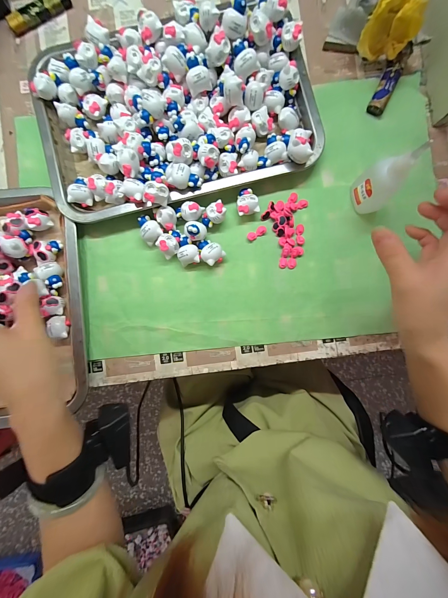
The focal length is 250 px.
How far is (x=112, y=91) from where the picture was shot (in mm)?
279

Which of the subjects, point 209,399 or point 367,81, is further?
point 209,399

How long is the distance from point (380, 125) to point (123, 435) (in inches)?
18.45

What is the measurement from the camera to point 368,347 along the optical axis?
0.29m

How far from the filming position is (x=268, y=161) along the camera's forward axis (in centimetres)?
28.2

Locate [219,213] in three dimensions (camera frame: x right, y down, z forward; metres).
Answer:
(-0.005, -0.095, 0.273)

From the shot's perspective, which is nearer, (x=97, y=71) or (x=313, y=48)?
(x=97, y=71)

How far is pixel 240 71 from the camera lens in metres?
0.27

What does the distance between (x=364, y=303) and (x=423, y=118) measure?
0.23 m

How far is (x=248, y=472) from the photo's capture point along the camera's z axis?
0.889 feet

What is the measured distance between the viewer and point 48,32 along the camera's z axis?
0.31 metres

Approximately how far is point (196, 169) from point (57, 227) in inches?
7.06

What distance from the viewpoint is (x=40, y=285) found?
0.27 metres

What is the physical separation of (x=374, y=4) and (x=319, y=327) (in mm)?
336

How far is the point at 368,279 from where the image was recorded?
0.29 m

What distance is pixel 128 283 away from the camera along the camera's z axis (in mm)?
295

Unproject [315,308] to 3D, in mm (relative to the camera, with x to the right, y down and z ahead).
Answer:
(107, 11, 289)

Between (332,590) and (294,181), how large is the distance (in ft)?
1.15

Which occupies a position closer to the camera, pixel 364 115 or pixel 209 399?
pixel 364 115

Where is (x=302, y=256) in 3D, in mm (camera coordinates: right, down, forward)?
(93, -50, 293)

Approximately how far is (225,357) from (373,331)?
174mm
